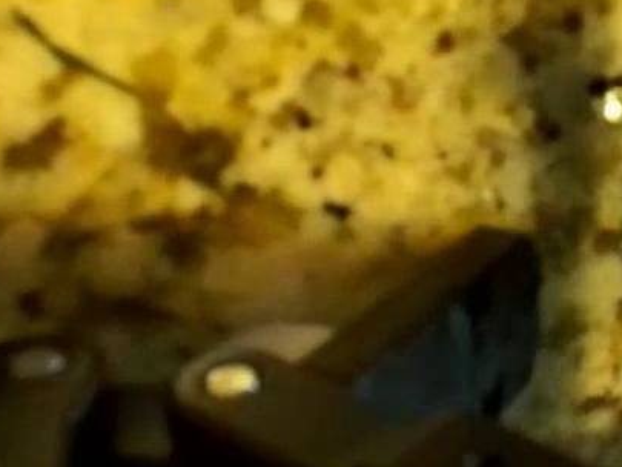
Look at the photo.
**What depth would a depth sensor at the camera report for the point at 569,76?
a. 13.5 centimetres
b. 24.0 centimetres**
a.

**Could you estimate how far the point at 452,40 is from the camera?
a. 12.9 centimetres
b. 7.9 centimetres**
a.

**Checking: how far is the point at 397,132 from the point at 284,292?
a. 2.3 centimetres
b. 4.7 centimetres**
a.

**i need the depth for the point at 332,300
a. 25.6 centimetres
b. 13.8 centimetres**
b.

